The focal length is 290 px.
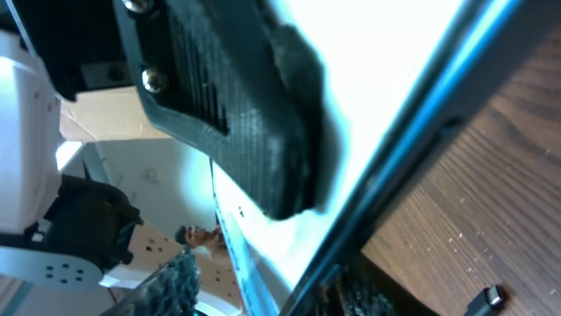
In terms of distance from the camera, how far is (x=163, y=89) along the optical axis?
74 millimetres

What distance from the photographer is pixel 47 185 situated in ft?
0.835

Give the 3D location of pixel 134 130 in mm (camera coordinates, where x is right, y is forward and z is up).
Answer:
(-437, 863, 80)

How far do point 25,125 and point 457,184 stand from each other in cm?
28.6

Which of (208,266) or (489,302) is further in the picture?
(208,266)

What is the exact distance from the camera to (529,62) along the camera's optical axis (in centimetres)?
12.8

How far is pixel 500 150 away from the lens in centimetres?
14.3

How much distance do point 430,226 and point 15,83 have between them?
0.935ft

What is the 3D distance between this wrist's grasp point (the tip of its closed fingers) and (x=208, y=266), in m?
0.313

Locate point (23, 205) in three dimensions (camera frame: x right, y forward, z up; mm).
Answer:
(-204, 225, -39)

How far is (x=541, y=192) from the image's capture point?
4.91 inches

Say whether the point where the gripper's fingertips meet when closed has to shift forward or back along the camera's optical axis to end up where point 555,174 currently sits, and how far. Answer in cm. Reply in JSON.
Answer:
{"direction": "forward", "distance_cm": 2.4}

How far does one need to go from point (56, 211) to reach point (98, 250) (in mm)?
60

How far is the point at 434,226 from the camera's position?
0.196 m

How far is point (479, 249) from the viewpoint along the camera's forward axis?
0.159 meters

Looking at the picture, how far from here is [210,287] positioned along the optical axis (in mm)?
359

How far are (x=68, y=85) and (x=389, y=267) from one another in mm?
269

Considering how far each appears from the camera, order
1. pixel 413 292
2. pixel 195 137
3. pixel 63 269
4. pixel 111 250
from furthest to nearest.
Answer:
1. pixel 111 250
2. pixel 63 269
3. pixel 413 292
4. pixel 195 137

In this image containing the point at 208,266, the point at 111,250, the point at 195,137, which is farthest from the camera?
the point at 208,266

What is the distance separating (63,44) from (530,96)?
186 millimetres

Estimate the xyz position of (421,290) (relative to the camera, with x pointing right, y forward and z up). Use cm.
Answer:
(10.9, 21.5, -10.1)

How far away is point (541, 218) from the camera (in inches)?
4.95

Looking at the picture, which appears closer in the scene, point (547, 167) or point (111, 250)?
point (547, 167)

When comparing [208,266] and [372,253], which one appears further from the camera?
[208,266]

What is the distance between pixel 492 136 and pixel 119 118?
91.1 centimetres

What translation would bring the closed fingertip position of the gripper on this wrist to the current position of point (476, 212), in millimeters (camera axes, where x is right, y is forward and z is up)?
(113, 65, 3)

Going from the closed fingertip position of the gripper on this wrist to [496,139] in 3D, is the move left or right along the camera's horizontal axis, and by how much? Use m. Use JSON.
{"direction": "right", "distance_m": 0.113}
